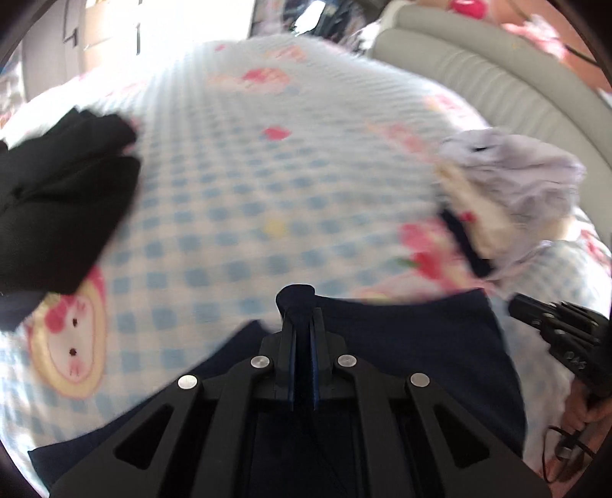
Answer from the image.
Q: Compare the spot at pixel (x=182, y=139) with the spot at pixel (x=148, y=296): which one is closer to the camera? Tell me briefly.
A: The spot at pixel (x=148, y=296) is nearer the lens.
Q: Compare the spot at pixel (x=385, y=130) with the spot at pixel (x=280, y=405): which one is closer to the camera? Tell me briefly.
A: The spot at pixel (x=280, y=405) is nearer the lens.
Q: Compare the spot at pixel (x=246, y=233) with the spot at pixel (x=365, y=362): which one is closer to the camera? Tell me briefly.
A: The spot at pixel (x=365, y=362) is nearer the lens.
Q: What's the distance to the spot at pixel (x=492, y=205) from the camera position? Tell me briefly.
A: Depth: 16.6 cm.
Q: Report the point-to-point distance between the spot at pixel (x=365, y=362) and the spot at pixel (x=385, y=130). Tell me briefly.
A: Straight line: 35.3 cm.
